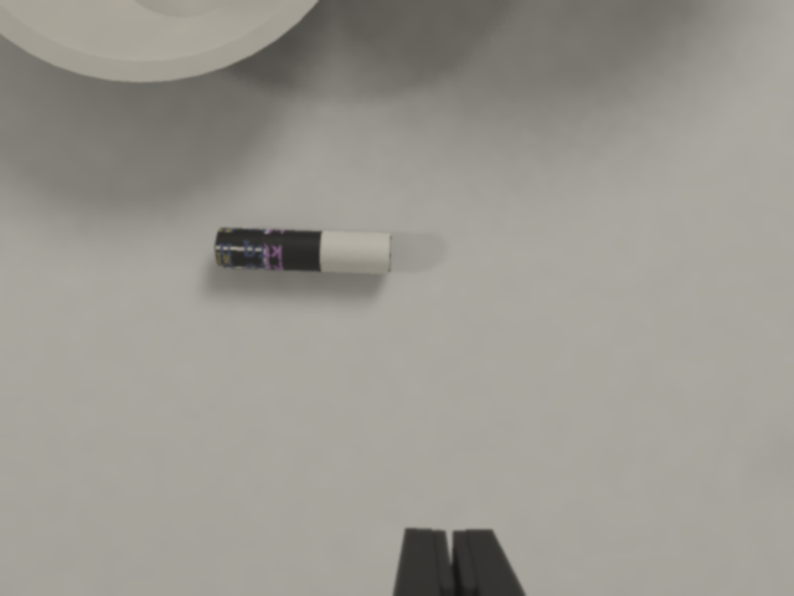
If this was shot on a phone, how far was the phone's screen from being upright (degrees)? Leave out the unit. 84
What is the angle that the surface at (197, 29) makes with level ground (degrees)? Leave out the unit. 41
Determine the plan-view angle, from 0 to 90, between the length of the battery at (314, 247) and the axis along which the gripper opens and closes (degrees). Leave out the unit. 1
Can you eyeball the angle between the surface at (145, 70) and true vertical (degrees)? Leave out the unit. 90
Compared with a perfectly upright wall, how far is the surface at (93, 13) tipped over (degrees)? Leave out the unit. 48
